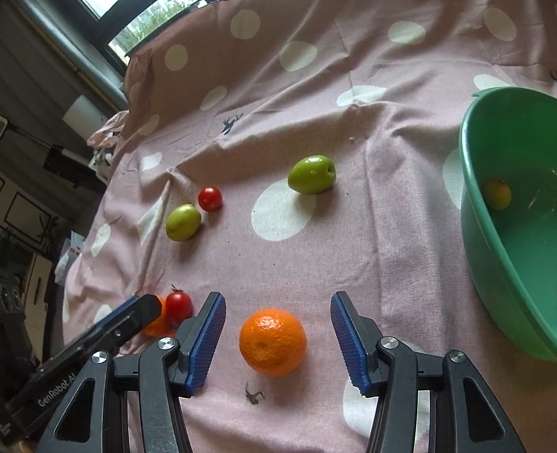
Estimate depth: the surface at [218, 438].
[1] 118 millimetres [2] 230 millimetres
1
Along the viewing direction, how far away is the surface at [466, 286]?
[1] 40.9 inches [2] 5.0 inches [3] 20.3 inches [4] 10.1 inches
2
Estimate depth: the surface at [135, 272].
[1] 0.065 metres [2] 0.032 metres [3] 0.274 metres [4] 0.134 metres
3
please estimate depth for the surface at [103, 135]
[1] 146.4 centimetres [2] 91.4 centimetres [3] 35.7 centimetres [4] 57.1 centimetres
4
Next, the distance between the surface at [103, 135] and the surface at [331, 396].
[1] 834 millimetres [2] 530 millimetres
1
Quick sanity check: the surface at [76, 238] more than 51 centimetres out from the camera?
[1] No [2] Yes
2
